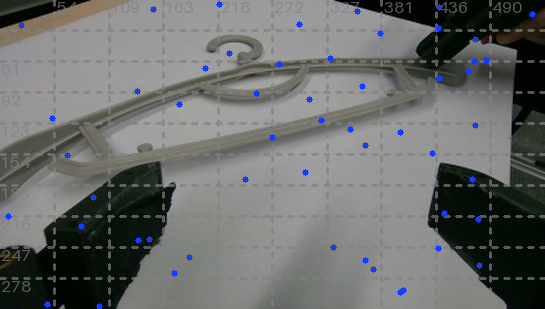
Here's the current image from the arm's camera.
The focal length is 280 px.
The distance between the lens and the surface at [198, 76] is 12 inches.
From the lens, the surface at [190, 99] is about 11 inches away.
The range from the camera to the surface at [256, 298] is 6 inches.
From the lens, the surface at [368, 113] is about 11 inches away.
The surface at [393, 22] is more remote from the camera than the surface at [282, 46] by 3 inches.
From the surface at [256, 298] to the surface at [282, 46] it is 12 inches.
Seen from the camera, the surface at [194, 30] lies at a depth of 15 inches.
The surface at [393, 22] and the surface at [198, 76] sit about 12 inches from each other.
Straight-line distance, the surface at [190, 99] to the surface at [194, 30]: 6 inches.
